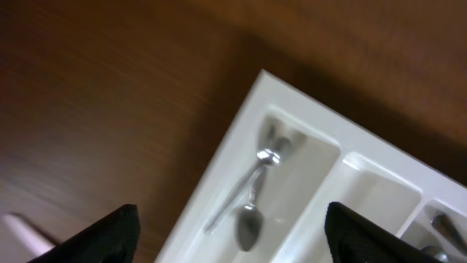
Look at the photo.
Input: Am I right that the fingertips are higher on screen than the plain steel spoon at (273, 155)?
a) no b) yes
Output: a
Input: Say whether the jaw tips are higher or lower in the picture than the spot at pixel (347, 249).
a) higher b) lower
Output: a
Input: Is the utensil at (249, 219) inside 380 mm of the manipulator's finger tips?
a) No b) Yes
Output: b
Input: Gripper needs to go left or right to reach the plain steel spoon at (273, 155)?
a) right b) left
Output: a
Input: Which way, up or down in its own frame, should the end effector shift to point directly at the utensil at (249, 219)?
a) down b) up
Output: a
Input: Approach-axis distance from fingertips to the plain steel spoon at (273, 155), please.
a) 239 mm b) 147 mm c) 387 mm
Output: b
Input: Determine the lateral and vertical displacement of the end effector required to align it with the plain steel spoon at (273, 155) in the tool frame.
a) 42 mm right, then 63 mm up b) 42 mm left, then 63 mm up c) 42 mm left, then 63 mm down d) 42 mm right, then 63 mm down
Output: d
